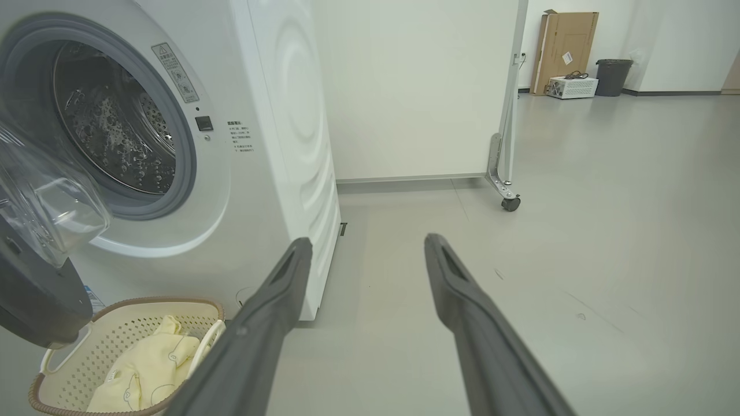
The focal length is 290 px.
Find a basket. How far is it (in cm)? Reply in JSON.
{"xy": [144, 305], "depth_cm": 57.5}
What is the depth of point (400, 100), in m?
1.003
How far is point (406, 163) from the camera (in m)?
1.121
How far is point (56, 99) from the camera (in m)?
0.494
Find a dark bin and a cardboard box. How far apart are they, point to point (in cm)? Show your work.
Dark bin: pixel (612, 75), depth ≈ 249.4 cm
Cardboard box: pixel (563, 52), depth ≈ 253.9 cm
Offset across the image ≈ 47.6 cm
Depth offset = 253.9 - 249.4 = 4.5 cm
Distance = √(offset across the image² + depth offset²) = √(47.6² + 4.5²) = 47.8 cm
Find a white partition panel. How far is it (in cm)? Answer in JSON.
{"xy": [416, 86], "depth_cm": 97.9}
